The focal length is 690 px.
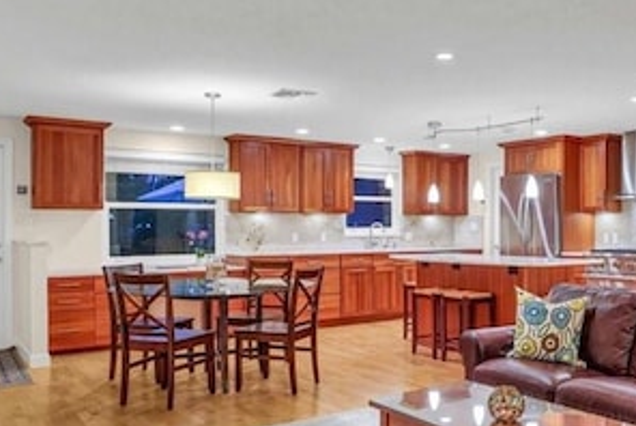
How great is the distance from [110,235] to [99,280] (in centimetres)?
93

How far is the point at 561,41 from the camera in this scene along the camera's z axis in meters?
3.98

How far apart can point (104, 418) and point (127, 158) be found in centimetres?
388

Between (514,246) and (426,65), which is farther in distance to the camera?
(514,246)

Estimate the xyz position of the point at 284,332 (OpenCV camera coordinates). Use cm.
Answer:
(-23, 92, 536)

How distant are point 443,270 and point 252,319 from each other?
2012 millimetres

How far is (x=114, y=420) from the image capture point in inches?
185

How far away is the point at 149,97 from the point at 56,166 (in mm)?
1711

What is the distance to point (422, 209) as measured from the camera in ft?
32.8

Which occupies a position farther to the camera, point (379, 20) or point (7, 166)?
point (7, 166)

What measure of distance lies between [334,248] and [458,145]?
220cm

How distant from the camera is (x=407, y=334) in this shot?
7.50 metres

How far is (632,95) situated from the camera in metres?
5.45

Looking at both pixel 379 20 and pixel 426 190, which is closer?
pixel 379 20

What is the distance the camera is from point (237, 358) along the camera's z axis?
5.43 metres

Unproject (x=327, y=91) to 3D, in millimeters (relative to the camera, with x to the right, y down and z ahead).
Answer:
(110, -984, 5697)

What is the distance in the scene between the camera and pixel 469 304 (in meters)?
6.08

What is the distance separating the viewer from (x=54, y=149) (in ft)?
24.0

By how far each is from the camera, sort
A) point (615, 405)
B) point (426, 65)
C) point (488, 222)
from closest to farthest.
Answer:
point (615, 405) → point (426, 65) → point (488, 222)

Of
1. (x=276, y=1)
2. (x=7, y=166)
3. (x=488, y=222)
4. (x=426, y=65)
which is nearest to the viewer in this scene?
(x=276, y=1)

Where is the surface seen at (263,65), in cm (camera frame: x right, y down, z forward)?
(-34, -101, 490)

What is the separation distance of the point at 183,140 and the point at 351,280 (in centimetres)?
258

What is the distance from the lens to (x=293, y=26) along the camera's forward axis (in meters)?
3.96
